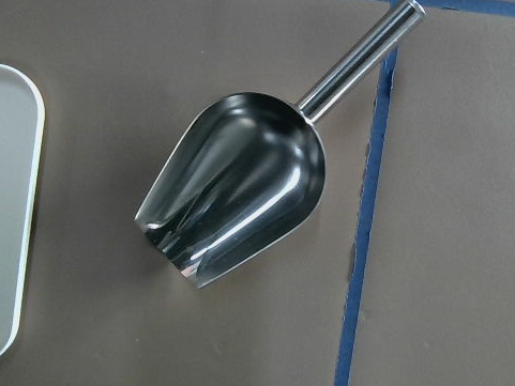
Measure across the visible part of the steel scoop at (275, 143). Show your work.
Real size: about 23.5 cm
Edge pixels: (165, 254), (417, 2)
Size in the image = sqrt((417 - 165)^2 + (254 - 2)^2) = 356 px
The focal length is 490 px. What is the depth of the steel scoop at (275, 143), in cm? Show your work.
Depth = focal length * real size / size in the image = 490 * 23.5 / 356 = 32.3 cm
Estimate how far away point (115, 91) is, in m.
0.365
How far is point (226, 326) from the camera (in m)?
0.367
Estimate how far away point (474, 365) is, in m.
0.356
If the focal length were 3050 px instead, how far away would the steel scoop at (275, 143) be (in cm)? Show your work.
Depth = focal length * real size / size in the image = 3050 * 23.5 / 356 = 201.3 cm
